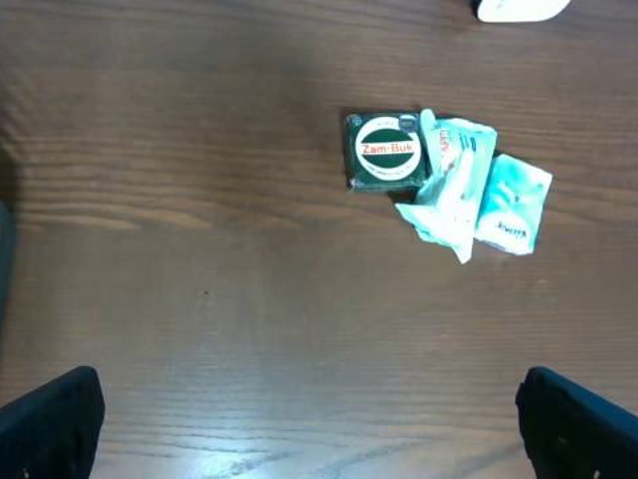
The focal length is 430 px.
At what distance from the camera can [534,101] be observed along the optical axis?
1.374 feet

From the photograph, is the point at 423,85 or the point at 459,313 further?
the point at 423,85

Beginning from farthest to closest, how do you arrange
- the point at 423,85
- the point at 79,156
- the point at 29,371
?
the point at 423,85
the point at 79,156
the point at 29,371

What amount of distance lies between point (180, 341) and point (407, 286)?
194 mm

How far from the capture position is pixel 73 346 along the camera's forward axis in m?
0.33

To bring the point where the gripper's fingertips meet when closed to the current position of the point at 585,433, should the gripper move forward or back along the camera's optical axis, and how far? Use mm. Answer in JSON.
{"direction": "back", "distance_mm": 21}

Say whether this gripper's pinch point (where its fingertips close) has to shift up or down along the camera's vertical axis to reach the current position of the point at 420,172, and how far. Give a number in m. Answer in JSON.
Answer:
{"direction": "up", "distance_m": 0.090}

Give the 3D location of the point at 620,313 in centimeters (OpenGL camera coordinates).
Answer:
(27.2, -6.7, -39.4)

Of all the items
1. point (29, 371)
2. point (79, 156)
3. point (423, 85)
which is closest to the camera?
point (29, 371)

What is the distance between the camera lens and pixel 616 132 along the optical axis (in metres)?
0.42

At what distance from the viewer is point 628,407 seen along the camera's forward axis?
14.98 inches

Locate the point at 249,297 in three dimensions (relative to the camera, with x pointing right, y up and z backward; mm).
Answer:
(-58, -48, -355)

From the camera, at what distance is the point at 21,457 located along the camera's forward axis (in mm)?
69

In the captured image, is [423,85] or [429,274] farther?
[423,85]

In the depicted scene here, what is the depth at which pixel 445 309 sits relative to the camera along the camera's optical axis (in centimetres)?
37.4

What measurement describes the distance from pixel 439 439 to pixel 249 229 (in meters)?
0.23

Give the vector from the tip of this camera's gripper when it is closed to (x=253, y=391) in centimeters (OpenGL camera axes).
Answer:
(-4.9, -8.8, -24.8)

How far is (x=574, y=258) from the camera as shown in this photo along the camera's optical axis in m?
0.40

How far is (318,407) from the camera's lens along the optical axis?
13.69 inches

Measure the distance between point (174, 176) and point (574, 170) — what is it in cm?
36.7

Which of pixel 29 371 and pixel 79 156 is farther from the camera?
pixel 79 156

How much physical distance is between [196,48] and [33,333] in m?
0.28

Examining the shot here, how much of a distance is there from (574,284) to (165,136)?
38.6 cm

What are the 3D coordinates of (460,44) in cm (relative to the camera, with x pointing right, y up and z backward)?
(13.6, 18.8, -41.9)

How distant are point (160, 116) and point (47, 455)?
339 millimetres

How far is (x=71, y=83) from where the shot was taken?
36.5cm

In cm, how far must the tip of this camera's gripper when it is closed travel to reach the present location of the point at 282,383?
26.7
